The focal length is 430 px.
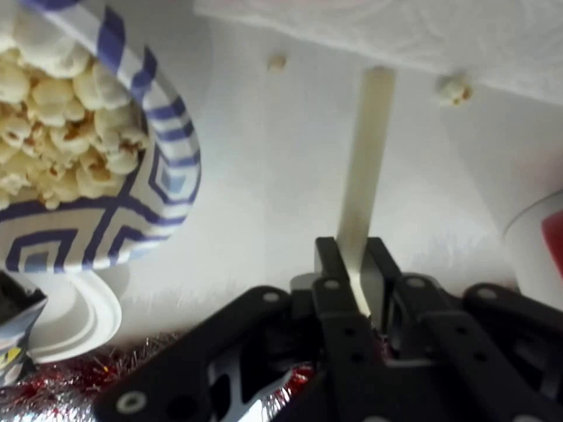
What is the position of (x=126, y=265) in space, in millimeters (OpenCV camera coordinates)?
(-94, 33, 260)

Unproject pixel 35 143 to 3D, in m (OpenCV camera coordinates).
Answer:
(-0.094, -0.026, 0.162)

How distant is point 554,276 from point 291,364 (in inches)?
4.96

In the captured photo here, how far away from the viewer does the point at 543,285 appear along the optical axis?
0.622 ft

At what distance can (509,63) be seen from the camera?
0.153 meters

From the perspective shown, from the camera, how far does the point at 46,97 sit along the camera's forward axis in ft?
0.477

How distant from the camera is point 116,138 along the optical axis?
6.05 inches

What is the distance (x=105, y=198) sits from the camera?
186 millimetres

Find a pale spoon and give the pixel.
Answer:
(365, 152)

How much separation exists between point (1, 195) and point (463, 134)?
0.639 feet

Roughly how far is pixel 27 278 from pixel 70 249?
3.4 cm

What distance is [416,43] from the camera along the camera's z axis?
0.146m

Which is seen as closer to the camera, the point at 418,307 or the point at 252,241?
the point at 418,307

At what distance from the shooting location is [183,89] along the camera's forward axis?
159 millimetres

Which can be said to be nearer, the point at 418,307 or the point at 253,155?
the point at 418,307

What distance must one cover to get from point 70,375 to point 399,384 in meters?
0.364

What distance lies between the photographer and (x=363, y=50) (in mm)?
148

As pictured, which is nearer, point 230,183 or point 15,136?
point 15,136
